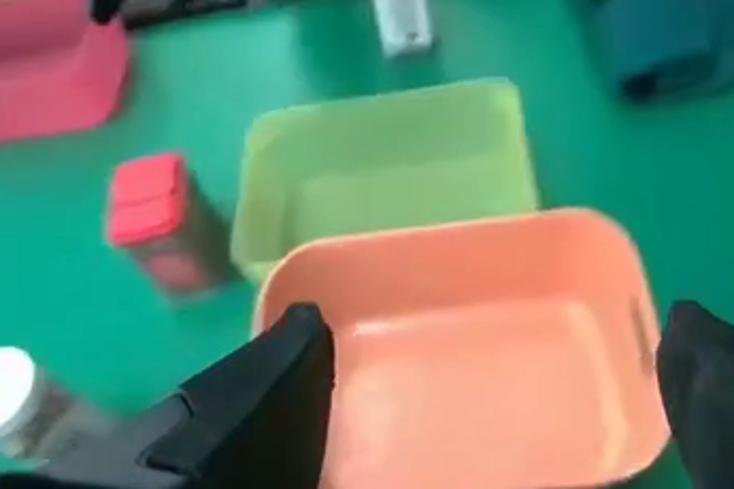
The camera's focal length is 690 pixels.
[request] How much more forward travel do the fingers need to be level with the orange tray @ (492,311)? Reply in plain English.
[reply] For the fingertips to be even with the orange tray @ (492,311), the arm must advance 0.306 metres.
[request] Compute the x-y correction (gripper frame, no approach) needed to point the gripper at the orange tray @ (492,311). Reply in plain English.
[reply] Aligning the claw with the orange tray @ (492,311) in the gripper's own frame takes 0.030 metres to the right and 0.155 metres down.
